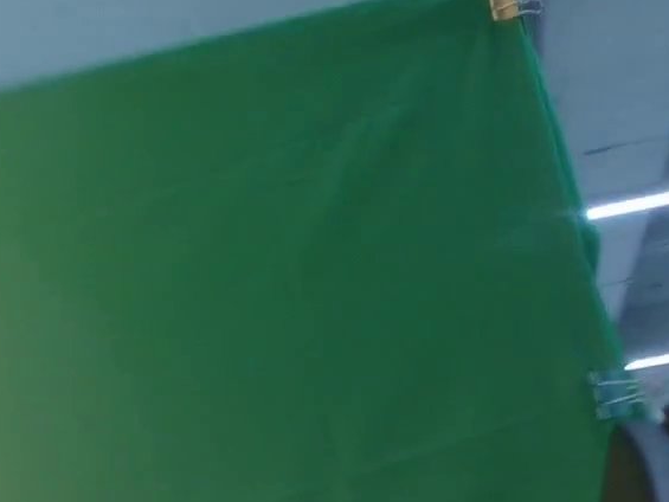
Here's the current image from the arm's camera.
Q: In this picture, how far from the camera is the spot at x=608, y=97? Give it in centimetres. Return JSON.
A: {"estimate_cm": 217}
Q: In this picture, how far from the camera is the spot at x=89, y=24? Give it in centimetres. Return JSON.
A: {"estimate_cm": 170}
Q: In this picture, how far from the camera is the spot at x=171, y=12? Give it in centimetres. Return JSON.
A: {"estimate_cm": 170}
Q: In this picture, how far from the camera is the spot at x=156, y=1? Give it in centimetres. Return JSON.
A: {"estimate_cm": 167}
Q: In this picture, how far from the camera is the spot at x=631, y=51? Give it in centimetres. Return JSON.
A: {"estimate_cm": 204}
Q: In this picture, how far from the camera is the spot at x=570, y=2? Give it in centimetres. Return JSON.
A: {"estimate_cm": 189}
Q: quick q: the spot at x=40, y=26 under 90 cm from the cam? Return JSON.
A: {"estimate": false}
